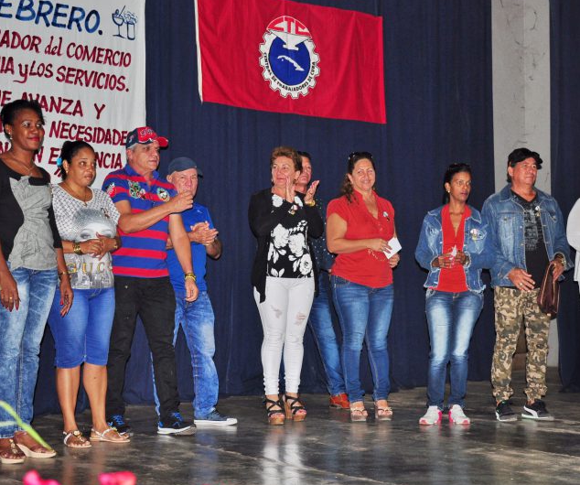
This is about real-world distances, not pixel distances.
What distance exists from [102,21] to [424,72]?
282cm

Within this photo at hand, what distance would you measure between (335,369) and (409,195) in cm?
188

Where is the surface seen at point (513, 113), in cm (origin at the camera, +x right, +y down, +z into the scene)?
(205, -119, 759)

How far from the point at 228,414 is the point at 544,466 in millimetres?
2184

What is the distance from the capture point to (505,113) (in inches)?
297

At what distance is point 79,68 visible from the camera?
518 cm

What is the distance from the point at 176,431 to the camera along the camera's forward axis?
14.1 ft

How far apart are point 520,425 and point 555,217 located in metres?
1.29

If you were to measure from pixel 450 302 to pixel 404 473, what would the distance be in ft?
5.38

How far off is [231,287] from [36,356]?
7.18ft

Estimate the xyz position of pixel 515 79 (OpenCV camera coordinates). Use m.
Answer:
(2.07, -1.50, 7.60)

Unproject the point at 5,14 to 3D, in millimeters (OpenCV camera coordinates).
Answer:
(-1674, -1341, 4863)

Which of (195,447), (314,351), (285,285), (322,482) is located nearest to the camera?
(322,482)

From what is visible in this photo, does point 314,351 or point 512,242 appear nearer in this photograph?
point 512,242

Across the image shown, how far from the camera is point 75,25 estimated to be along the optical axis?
517 centimetres

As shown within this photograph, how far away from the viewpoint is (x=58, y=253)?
3.86 meters

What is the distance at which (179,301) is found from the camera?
4.69m

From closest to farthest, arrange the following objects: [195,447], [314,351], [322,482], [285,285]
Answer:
[322,482], [195,447], [285,285], [314,351]

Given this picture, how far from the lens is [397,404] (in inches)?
223

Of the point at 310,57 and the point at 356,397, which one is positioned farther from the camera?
the point at 310,57

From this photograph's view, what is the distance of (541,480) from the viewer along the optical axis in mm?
3222

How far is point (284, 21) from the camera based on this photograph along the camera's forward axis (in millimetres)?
6118

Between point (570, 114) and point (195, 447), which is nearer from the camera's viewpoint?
point (195, 447)
